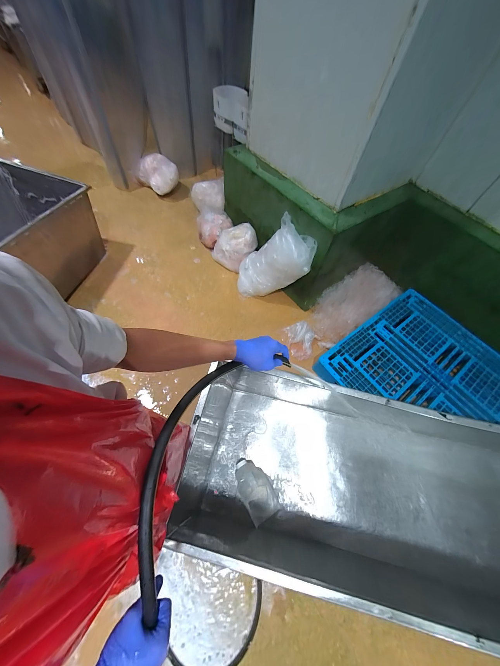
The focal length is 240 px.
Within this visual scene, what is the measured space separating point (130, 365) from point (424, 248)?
196.1 cm

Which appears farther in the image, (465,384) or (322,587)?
(465,384)

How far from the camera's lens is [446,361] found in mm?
1559

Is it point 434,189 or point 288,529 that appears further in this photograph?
point 434,189

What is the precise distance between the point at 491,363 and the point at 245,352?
186.2 centimetres

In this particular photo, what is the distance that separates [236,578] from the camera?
1.077m

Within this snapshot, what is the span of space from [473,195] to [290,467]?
185.5 centimetres

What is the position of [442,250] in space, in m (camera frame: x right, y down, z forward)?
(1.271, -0.551, 1.577)

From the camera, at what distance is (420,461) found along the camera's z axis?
1238mm

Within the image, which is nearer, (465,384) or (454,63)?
(454,63)

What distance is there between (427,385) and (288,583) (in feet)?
4.197

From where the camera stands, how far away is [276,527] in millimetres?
1138

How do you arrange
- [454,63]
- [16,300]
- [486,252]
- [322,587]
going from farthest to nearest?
1. [486,252]
2. [454,63]
3. [322,587]
4. [16,300]

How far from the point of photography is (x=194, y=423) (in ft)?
2.873

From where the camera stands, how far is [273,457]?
1.287 meters

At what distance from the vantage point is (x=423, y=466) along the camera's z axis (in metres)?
1.229

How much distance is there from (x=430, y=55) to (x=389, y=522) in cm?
194.3

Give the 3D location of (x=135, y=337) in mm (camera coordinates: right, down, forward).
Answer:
(-213, 8, 446)

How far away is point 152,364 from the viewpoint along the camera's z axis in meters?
0.468

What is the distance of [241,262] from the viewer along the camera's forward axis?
185.2cm

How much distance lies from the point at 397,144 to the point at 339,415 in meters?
1.502

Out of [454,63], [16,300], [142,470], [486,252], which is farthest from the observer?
[486,252]

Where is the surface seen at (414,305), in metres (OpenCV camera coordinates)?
(1.188, -0.203, 1.728)
